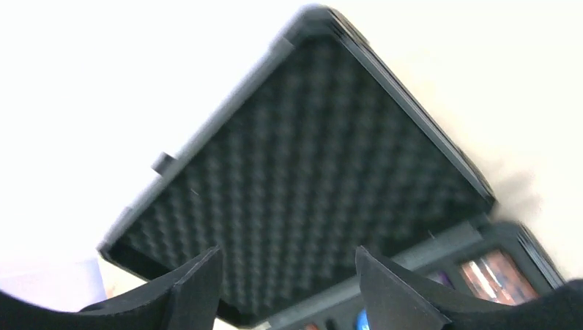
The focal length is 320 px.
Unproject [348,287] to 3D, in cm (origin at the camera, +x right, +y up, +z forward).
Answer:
(5.9, -12.6, 32.2)

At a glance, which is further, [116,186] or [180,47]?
[116,186]

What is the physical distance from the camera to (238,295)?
1.269 ft

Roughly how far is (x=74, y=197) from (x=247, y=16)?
0.459m

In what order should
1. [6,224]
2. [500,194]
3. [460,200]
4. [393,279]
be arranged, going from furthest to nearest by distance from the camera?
[6,224] → [500,194] → [460,200] → [393,279]

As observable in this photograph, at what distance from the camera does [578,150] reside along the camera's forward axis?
0.841 ft

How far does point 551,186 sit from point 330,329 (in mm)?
251

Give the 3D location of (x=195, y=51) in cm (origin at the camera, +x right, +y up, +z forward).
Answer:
(-12.6, 15.0, 42.4)

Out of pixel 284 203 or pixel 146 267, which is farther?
pixel 146 267

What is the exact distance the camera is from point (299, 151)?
25.2 centimetres

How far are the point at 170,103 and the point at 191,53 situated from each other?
0.096 meters

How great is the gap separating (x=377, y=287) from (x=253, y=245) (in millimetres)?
235

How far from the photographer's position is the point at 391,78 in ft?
0.669

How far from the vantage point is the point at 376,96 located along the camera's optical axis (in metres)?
0.213

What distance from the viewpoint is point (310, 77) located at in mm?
210

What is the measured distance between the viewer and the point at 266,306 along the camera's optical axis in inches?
15.25

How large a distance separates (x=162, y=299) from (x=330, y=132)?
7.13 inches

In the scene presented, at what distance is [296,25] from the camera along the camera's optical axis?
18.3 centimetres

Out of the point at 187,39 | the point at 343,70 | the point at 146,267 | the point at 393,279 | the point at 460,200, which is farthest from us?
the point at 187,39

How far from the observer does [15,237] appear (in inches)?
24.04

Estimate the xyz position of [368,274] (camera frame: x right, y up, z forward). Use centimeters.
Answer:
(3.0, -4.2, 12.0)

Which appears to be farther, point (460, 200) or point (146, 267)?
point (146, 267)
